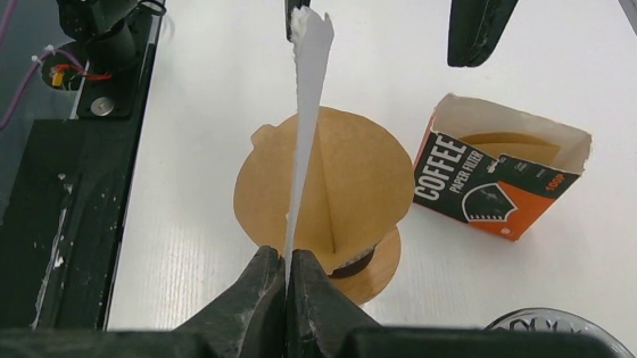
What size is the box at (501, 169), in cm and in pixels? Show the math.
Actual size ≈ 13.3 cm
Opposite edges: (422, 143), (564, 190)
Size in the image = sqrt((564 - 422)^2 + (190 - 143)^2) = 150 px
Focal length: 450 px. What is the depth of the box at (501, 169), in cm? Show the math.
Distance from the camera = focal length * actual size / size in the image = 450 * 13.3 / 150 = 39.9 cm
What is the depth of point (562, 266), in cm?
48.1
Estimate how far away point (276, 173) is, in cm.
28.8
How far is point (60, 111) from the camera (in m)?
0.575
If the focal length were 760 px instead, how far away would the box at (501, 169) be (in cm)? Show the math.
Distance from the camera = focal length * actual size / size in the image = 760 * 13.3 / 150 = 67.4 cm
